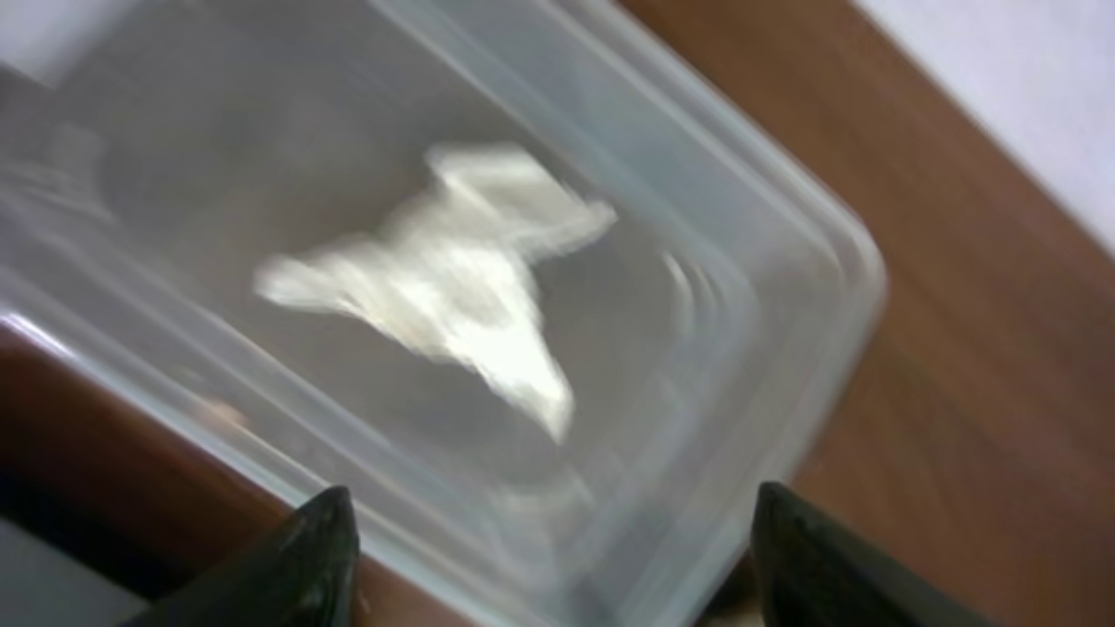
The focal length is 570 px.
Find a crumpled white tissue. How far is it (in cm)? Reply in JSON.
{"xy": [457, 277], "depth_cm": 25.9}
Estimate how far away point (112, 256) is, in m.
0.255
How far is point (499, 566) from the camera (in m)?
0.280
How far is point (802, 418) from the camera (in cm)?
32.0
